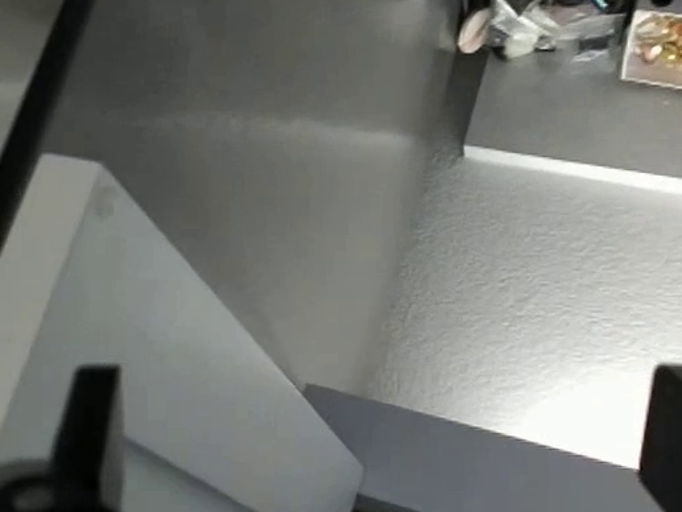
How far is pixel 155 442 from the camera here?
0.928 feet

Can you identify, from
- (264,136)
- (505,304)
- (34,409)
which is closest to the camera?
(34,409)

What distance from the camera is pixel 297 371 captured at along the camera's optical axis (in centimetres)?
63.0

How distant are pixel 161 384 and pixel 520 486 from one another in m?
0.324

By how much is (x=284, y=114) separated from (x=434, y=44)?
0.399 metres

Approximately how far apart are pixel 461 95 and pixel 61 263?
0.816m

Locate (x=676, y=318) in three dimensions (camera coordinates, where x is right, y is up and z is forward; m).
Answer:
(0.283, -0.055, 0.883)

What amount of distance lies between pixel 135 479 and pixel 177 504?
0.040 m

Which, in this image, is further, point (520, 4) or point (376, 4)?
point (520, 4)

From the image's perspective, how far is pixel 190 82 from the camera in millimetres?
389

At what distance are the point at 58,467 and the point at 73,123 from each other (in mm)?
206

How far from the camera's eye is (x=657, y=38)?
2.985ft

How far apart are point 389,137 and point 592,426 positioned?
0.304 metres

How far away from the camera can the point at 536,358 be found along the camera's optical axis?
884mm

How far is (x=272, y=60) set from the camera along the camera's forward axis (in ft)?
1.561

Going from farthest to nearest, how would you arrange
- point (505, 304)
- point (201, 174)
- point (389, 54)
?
point (505, 304) > point (389, 54) > point (201, 174)

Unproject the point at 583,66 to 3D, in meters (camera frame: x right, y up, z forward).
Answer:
(0.227, 0.180, 0.977)

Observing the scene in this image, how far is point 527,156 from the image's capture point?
95.5 centimetres

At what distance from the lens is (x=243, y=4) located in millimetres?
430

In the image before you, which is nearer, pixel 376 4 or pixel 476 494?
pixel 476 494

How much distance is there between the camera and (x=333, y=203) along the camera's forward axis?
639 millimetres

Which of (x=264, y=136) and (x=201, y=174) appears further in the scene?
(x=264, y=136)

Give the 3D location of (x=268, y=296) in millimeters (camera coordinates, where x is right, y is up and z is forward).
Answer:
(-42, -23, 546)
